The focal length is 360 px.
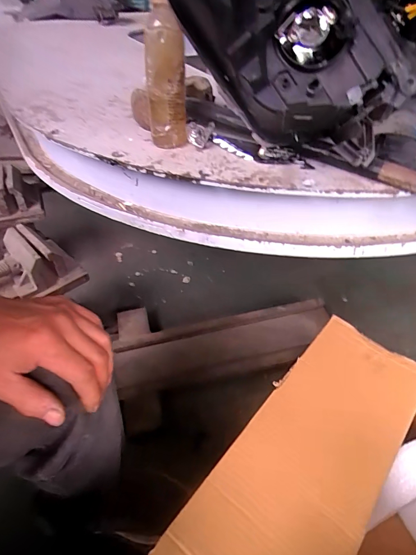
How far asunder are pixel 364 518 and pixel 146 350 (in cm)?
60.4

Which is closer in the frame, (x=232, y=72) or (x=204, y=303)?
(x=232, y=72)

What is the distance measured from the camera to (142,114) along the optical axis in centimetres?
61.0

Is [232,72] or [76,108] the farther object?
[76,108]

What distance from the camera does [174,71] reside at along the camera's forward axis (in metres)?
0.50

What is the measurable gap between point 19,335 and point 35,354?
0.02 m

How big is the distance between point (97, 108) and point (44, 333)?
0.57 meters

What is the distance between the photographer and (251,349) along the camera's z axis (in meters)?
0.92

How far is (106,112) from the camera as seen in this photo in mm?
695

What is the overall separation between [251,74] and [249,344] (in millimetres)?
686

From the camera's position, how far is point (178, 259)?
119.4 cm

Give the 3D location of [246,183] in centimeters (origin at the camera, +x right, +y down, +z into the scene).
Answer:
(5.5, -13.2, 50.2)

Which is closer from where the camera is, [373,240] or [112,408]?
[112,408]

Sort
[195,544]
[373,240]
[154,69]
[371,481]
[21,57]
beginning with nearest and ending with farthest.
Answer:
1. [195,544]
2. [371,481]
3. [154,69]
4. [373,240]
5. [21,57]

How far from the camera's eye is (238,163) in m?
0.55

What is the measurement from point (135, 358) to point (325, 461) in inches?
21.47

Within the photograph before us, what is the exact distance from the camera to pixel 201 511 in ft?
1.28

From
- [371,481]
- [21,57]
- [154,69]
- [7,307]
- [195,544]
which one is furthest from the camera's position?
[21,57]

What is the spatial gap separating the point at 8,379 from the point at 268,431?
30.5 centimetres

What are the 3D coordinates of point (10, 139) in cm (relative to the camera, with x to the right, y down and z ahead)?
(-91.4, -64.1, 167.4)

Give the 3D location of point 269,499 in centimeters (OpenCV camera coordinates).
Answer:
(6.8, 24.7, 40.2)

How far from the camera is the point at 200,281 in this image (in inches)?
44.93

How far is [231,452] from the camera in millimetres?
430
